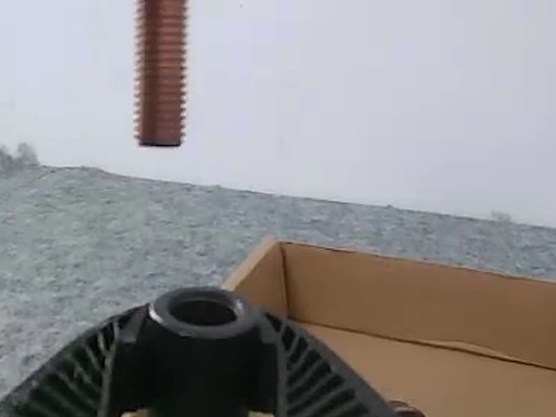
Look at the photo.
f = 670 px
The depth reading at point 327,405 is 0.096 metres.
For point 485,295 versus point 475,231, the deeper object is point 475,231.
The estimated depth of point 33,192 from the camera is 0.439 metres.
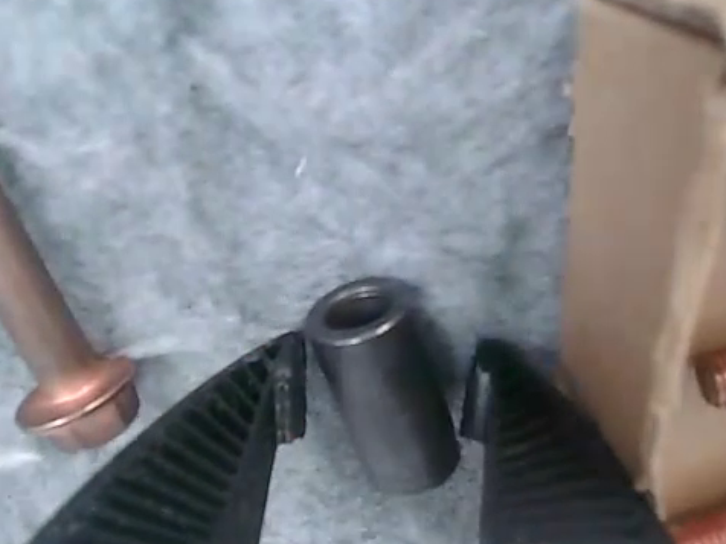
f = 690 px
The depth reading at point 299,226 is 0.125 metres.
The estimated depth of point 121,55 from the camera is 0.109 metres.
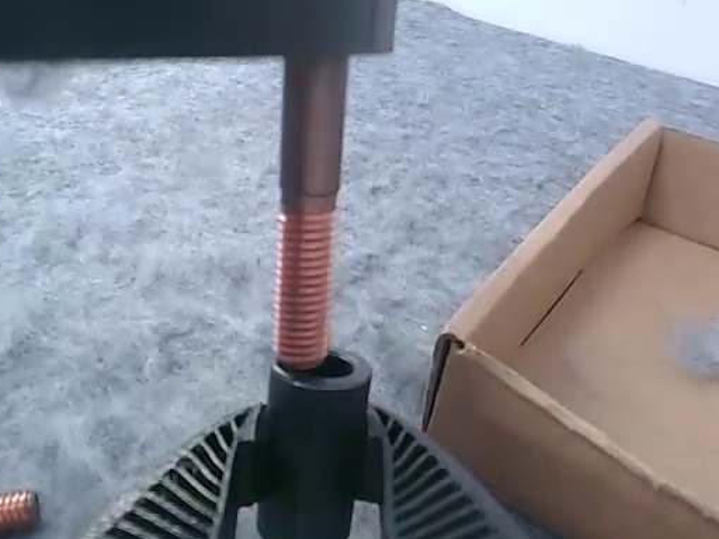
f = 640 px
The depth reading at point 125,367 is 0.199 metres.
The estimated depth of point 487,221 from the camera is 0.256 metres.
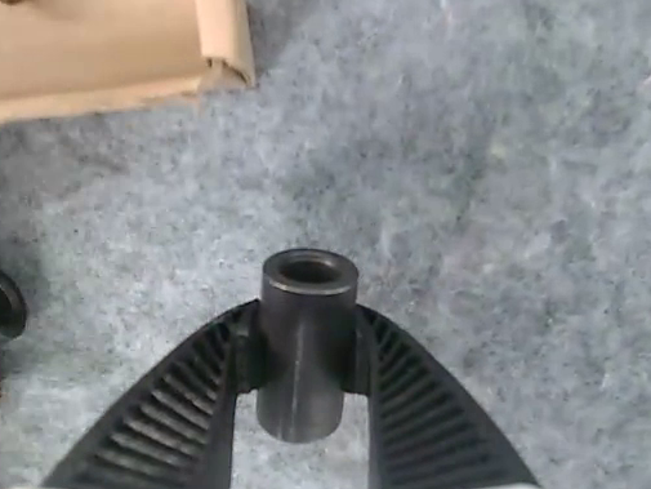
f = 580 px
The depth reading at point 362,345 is 0.116 metres.
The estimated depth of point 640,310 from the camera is 0.146 metres.
